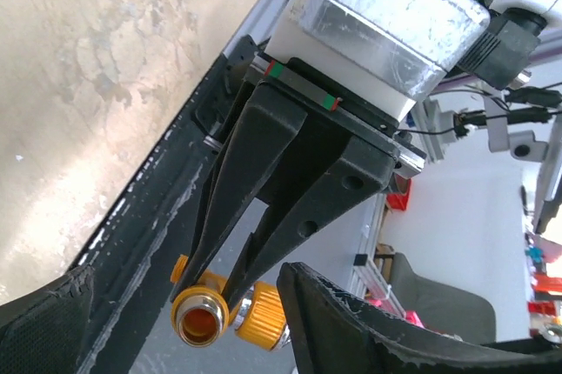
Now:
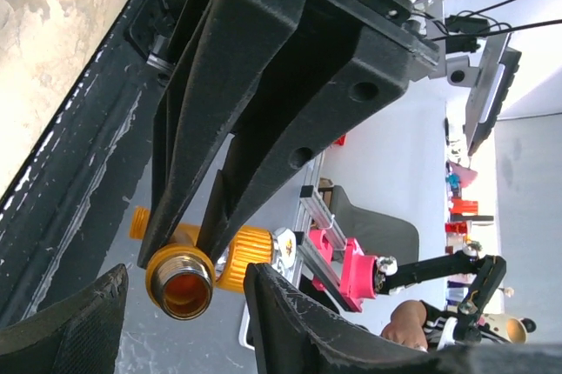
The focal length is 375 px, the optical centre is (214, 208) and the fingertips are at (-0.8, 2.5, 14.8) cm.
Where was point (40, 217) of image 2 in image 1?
[107, 273]
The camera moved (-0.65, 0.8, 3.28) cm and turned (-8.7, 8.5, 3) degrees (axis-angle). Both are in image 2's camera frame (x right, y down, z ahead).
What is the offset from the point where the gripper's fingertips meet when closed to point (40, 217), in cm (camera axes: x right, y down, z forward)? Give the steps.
Match in image 1: (107, 273)
Lens distortion: small
Corrected for the turn = (107, 273) rotated by (8.7, -8.5, -3) degrees = (48, 224)
Parallax in x = 48 − 40 = 8 px, too small to triangulate
Depth ≈ 32.8 cm
Right of the camera = (x − centre x) × depth ÷ focal length = (40 − 214) × 32.8 ÷ 375 = -15.2 cm
Down from the camera = (y − centre y) × depth ÷ focal length = (217 − 208) × 32.8 ÷ 375 = 0.8 cm
From the fingertips = (right, down, depth) − fingertips = (-15.2, 0.8, 32.8) − (-0.8, 2.5, 14.8) = (-14.4, -1.7, 18.0) cm
Between the fingers? no
